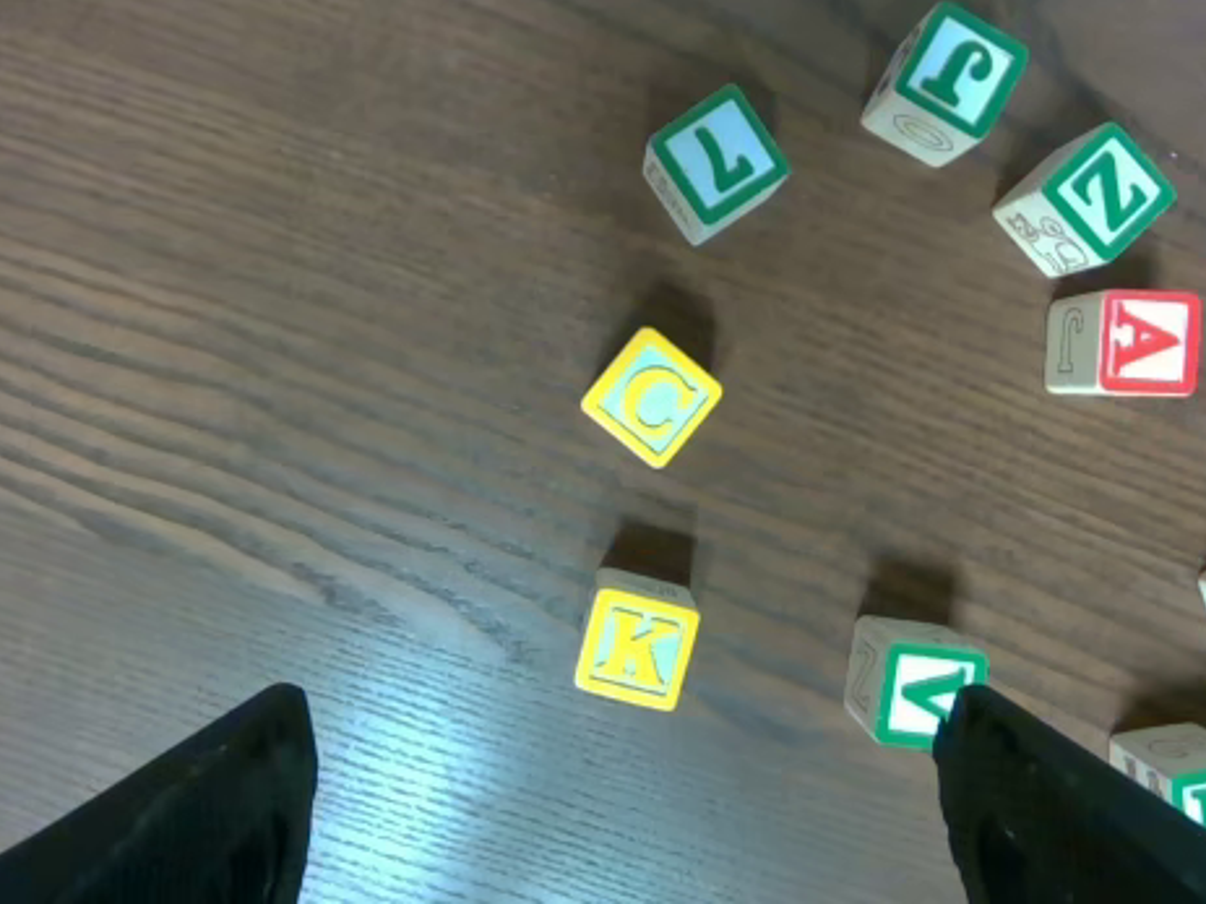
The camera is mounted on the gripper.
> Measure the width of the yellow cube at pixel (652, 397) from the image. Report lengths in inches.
Approximately 1.2 in.
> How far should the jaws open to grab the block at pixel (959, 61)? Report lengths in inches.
Around 1.3 in across.
